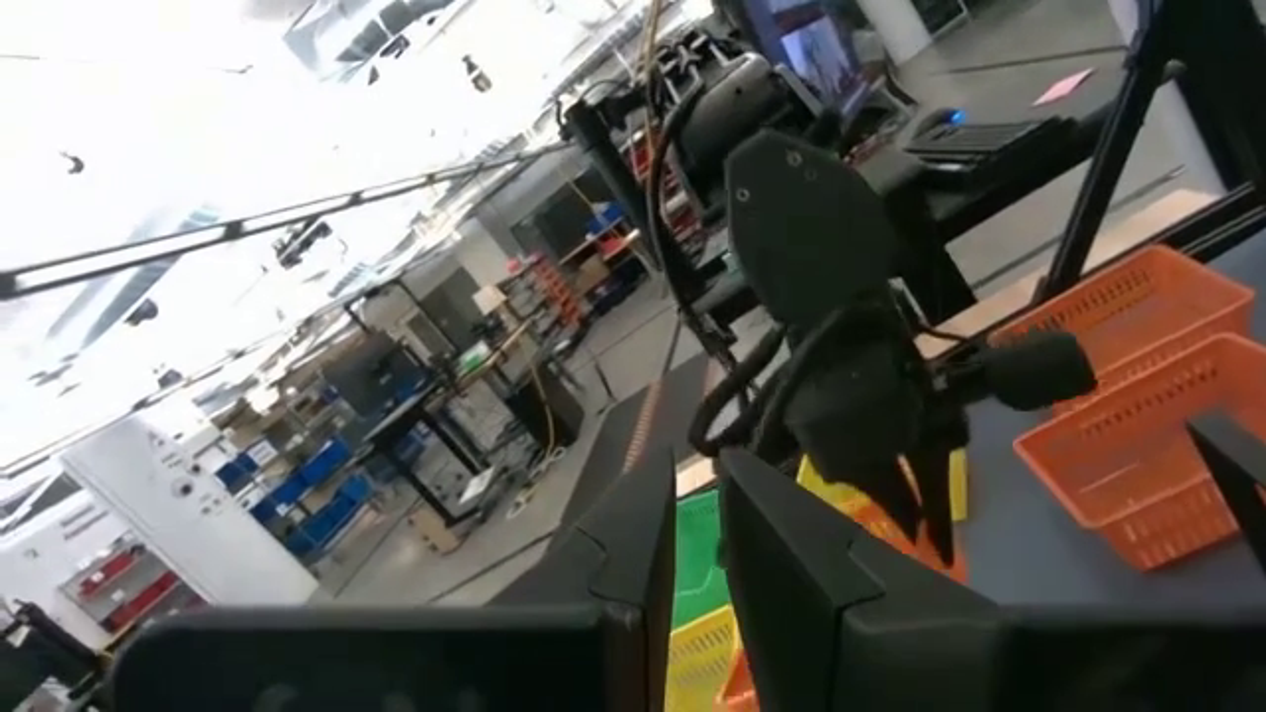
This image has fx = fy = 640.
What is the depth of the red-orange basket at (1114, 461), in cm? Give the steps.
True span ≈ 12.1 cm
Opposite edges: (1131, 381), (1214, 543)
Span in the image = √((1214 - 1131)² + (543 - 381)²) = 182 px
Distance = focal length · true span / span in the image = 640 · 12.1 / 182 = 42.5 cm
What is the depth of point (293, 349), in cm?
442.8
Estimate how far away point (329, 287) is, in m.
4.47
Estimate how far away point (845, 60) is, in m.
1.15
